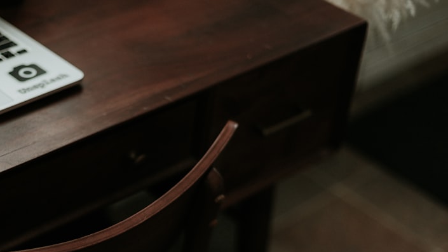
In camera coordinates, the drawer front panel at x=281, y=115 has a depth of 1.63 m.
Of the floor tile at x=349, y=247 and the desk drawer at x=43, y=189, the one in front from the camera's view is the desk drawer.
